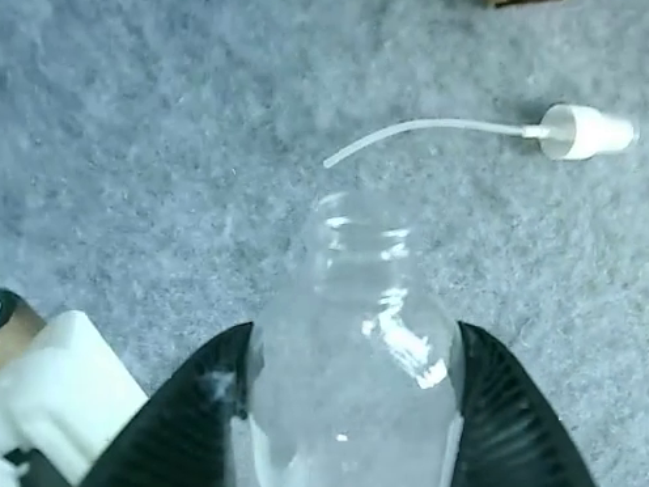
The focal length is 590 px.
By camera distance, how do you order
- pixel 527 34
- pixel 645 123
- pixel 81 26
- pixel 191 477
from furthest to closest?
pixel 645 123 → pixel 527 34 → pixel 81 26 → pixel 191 477

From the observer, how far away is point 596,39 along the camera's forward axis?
0.241 meters

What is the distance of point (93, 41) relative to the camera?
0.623 feet

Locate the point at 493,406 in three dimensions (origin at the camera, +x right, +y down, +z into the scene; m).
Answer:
(0.029, 0.027, 0.098)

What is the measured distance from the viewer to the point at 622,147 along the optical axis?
25.8cm

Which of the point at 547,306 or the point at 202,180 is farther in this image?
the point at 547,306

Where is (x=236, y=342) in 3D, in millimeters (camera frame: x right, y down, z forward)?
(-17, 20, 119)

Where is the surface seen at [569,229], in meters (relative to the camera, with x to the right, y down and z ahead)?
(0.112, -0.006, 0.261)

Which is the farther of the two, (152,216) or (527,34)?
(527,34)

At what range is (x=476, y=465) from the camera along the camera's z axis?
0.088 m

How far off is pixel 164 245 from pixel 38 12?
0.264 feet

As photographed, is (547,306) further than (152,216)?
Yes

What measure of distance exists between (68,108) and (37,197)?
0.030 m

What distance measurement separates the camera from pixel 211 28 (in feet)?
0.650

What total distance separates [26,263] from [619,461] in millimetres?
295

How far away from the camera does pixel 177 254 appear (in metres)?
0.213

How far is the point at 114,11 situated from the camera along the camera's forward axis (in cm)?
18.9

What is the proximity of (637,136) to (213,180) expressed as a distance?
19.0 centimetres

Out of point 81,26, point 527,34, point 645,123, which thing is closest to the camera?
point 81,26

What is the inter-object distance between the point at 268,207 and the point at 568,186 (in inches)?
5.29

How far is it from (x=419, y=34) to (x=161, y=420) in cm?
17.3

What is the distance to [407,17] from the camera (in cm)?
21.6

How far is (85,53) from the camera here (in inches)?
7.48
